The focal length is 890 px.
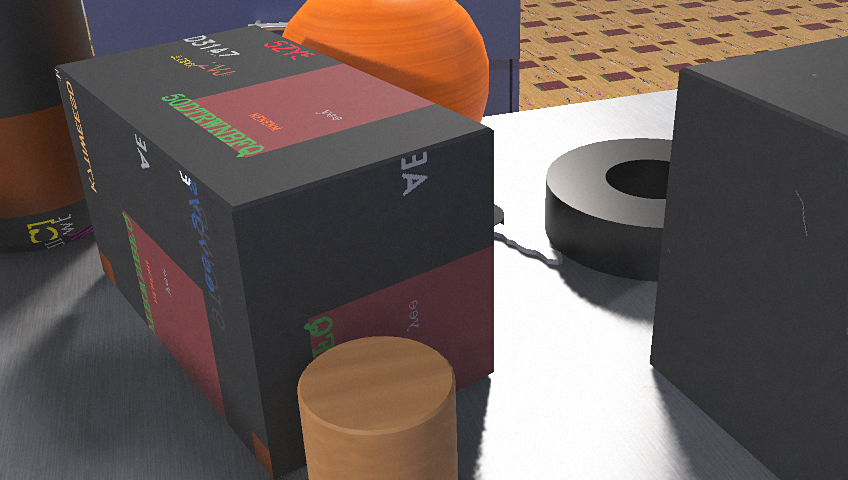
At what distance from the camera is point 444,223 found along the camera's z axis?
209mm

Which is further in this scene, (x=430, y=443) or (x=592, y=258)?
(x=592, y=258)

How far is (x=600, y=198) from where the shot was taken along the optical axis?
289 millimetres

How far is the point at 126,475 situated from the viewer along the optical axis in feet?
0.694

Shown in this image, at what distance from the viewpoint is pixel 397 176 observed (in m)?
0.195

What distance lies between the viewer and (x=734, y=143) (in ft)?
0.625

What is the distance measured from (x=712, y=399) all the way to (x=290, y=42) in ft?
0.526

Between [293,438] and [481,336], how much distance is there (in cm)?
5.6

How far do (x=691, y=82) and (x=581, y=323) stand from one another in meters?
0.087

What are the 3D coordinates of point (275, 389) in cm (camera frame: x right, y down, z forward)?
(-3.3, 3.3, 19.7)

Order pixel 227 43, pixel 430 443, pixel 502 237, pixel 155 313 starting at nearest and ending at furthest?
pixel 430 443 < pixel 155 313 < pixel 227 43 < pixel 502 237

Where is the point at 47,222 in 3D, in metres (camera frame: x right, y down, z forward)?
(-0.128, -0.006, 0.304)

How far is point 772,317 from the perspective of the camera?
19.2 centimetres

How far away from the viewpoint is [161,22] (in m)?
1.333

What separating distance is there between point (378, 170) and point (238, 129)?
41 mm

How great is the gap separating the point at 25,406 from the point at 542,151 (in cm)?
22.2

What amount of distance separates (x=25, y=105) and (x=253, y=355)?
14.8 centimetres

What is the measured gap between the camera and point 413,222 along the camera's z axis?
7.99 inches

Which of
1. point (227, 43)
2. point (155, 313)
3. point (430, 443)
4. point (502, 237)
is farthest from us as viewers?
point (502, 237)

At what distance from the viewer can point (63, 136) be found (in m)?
0.297

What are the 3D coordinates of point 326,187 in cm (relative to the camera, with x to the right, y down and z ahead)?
(-2.0, -1.1, 18.5)

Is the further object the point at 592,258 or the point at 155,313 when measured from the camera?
the point at 592,258

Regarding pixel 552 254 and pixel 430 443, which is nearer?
pixel 430 443
